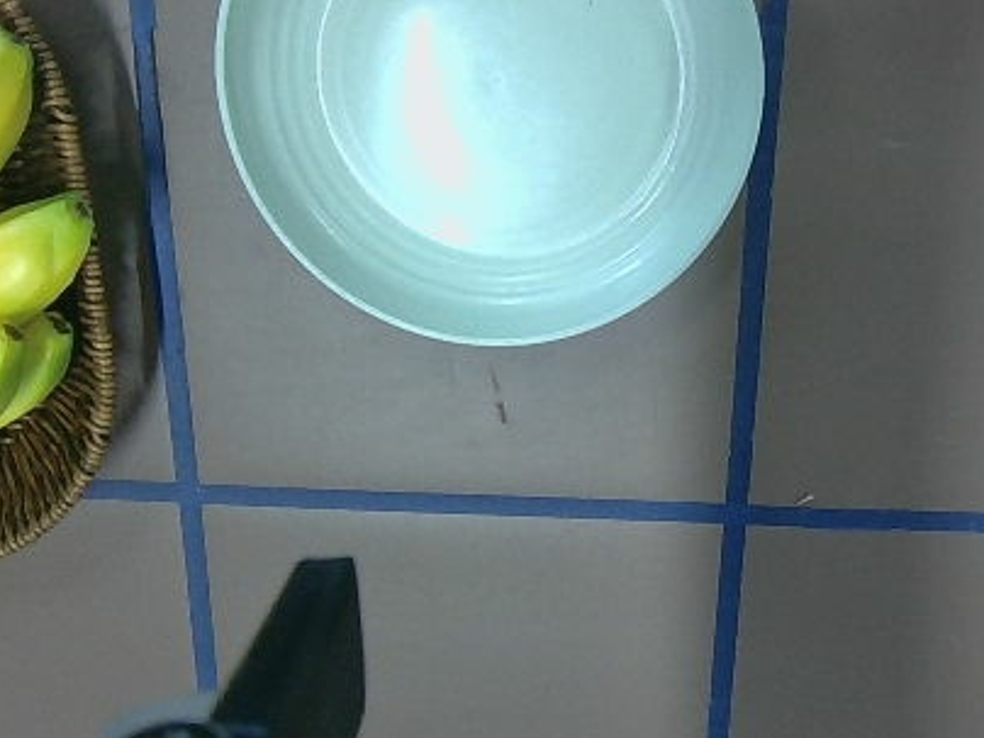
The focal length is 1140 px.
Do you know how far the fingertips are from the plate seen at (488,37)?
~0.30 metres
